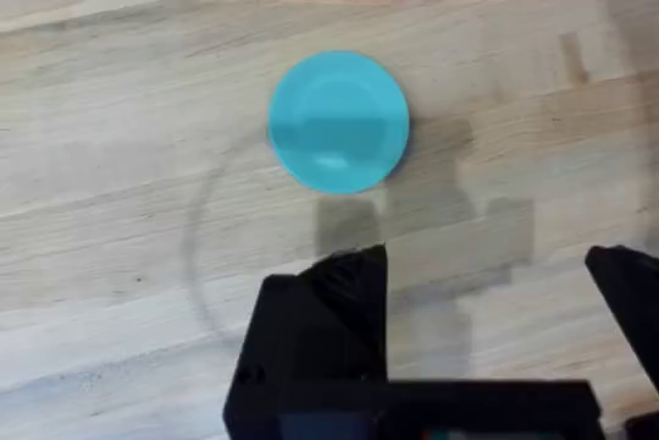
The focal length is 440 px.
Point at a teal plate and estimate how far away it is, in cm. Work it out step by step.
Position in the image: (338, 120)
Endpoints: (267, 122), (409, 122)
Size in pixels = 409 - 267 = 142 px
True size: about 11.7 cm
Distance = focal length * true size / size in pixels = 440 * 11.7 / 142 = 36.3 cm
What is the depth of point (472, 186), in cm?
39.0
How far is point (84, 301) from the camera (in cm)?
37.6
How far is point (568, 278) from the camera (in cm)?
40.8
